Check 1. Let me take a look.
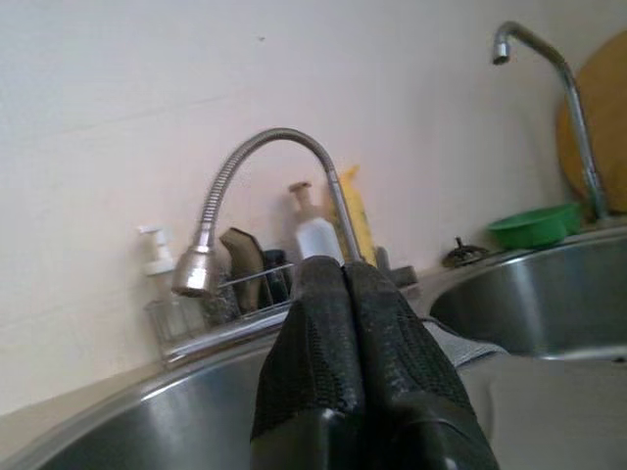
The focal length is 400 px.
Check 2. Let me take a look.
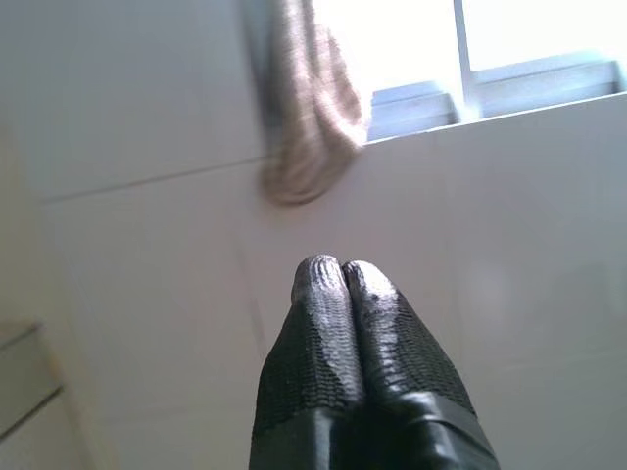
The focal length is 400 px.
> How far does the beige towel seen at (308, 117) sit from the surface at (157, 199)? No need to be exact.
~174 millimeters
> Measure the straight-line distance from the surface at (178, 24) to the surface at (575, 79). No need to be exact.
approx 427 millimeters
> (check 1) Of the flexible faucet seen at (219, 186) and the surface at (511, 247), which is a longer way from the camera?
That would be the surface at (511, 247).
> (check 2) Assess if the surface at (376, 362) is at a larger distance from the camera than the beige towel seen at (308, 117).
No.
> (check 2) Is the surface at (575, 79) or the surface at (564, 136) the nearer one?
The surface at (564, 136) is the nearer one.
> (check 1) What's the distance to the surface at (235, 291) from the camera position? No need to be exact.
Somewhere near 522 millimeters.
